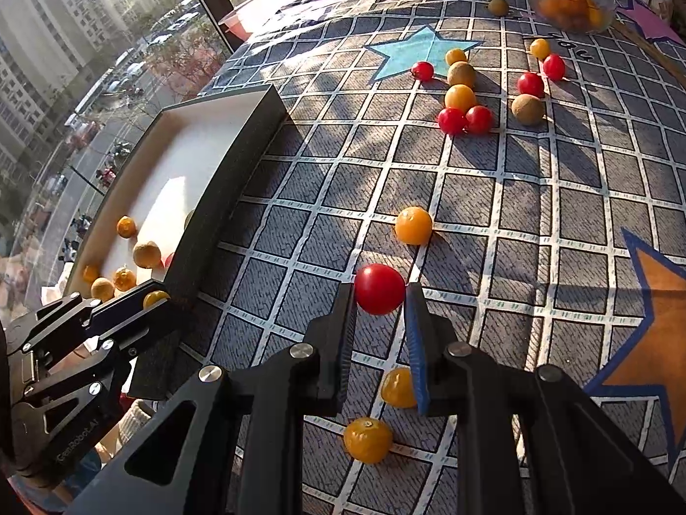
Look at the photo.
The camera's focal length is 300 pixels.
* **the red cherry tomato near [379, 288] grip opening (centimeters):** 2.1
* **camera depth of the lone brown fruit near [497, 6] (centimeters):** 28.9
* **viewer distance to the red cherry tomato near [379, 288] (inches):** 4.6
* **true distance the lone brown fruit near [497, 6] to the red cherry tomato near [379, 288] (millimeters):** 370
